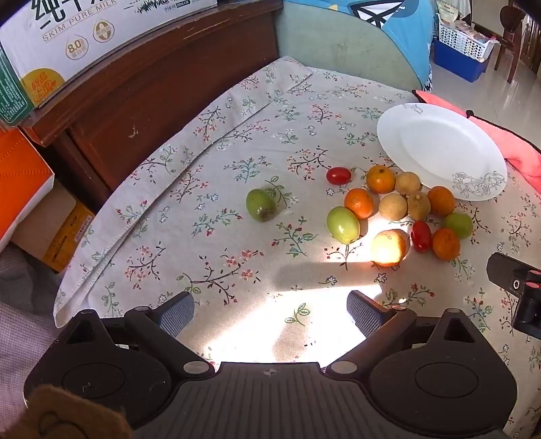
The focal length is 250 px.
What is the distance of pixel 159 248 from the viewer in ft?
0.835

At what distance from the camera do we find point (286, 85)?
1.351 feet

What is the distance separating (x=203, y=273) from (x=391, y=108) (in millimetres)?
351

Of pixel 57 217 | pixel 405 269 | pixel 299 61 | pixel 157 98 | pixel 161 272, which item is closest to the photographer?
pixel 405 269

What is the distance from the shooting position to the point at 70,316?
21.5cm

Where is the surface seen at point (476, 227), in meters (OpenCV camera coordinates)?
(0.231, -0.007, 0.215)

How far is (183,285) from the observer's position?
0.745 ft

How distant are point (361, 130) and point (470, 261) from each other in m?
0.226

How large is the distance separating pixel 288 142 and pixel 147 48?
0.216 meters

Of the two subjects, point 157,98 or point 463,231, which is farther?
point 157,98

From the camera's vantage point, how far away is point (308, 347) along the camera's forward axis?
0.614 feet

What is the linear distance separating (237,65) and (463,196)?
39.5 centimetres

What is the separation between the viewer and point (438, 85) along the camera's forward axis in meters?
1.029

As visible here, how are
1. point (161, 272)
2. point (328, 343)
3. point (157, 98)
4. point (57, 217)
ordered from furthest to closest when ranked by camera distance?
point (57, 217) → point (157, 98) → point (161, 272) → point (328, 343)

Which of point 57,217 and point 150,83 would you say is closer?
point 150,83

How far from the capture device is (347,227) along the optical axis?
0.218 m

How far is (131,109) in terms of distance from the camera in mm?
239

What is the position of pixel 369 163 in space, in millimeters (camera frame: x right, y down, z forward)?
(117, -84, 280)

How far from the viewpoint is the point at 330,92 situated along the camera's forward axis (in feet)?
1.292

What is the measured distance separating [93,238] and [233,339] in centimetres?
19.8

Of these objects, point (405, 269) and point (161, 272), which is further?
point (161, 272)

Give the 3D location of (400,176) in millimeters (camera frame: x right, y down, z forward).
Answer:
(139, -62, 241)

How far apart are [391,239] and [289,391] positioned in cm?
17.9
